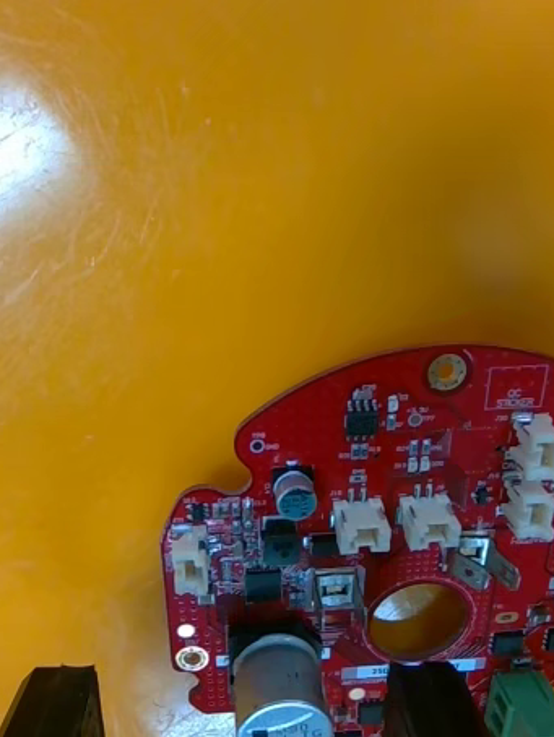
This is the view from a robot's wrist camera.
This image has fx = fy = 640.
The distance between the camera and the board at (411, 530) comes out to 4.0 inches.
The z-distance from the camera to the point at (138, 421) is 4.4 inches.
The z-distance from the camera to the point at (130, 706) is 4.9 inches.
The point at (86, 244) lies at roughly 4.1 inches from the camera.
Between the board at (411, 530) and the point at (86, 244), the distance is 2.8 inches.
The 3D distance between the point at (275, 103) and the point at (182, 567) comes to 3.0 inches.
